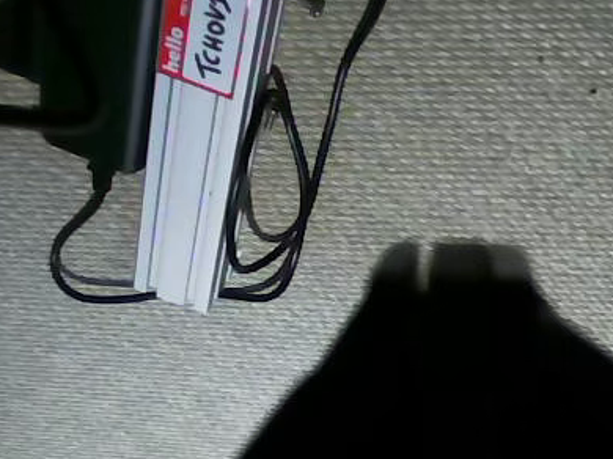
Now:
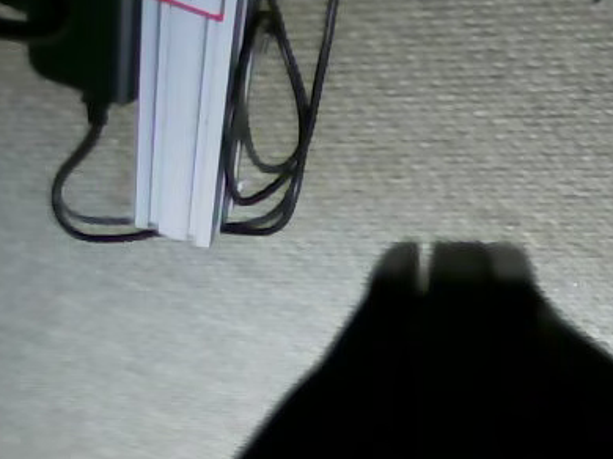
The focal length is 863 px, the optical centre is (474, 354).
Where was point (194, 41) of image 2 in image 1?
[203, 116]
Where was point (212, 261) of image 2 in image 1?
[208, 325]
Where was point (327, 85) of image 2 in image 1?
[330, 160]
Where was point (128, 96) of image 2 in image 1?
[135, 165]
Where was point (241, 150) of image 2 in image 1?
[243, 219]
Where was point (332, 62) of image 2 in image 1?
[336, 139]
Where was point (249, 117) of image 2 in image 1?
[252, 188]
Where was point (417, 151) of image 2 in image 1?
[414, 226]
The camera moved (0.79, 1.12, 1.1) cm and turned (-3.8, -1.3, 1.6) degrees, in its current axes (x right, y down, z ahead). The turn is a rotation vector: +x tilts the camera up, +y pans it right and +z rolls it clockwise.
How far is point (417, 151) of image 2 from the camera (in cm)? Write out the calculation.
Match in image 1: (414, 226)
Lens distortion: small
Without the rotation = (414, 226) rotated by (3.8, 1.3, -1.6) degrees = (429, 169)
Shift in y = 169 − 151 = 18 px
Pixels from centre = 169 − 354 = -185 px
Depth = (focal length × move down − pixels from centre × move ahead) / shift = (863 × 1.12 − (-185) × 1.1) / 18 = (966.56 − (-203.5)) / 18 = 1170.06 / 18 = 65.0 cm
